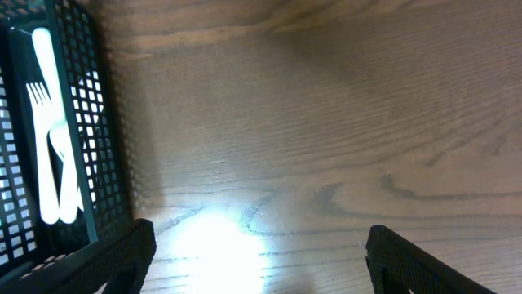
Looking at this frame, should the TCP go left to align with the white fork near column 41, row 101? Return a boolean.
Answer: True
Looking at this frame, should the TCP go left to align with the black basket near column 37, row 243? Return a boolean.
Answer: True
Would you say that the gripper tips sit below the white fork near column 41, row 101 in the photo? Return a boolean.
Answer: True.
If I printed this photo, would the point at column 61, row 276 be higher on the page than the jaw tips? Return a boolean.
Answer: False.
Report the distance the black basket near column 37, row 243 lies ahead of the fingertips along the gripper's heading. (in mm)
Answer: 148 mm.
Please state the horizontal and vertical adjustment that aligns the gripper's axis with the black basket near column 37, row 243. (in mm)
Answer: Left 249 mm, then down 151 mm.
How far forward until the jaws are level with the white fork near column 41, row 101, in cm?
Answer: 21.2 cm.
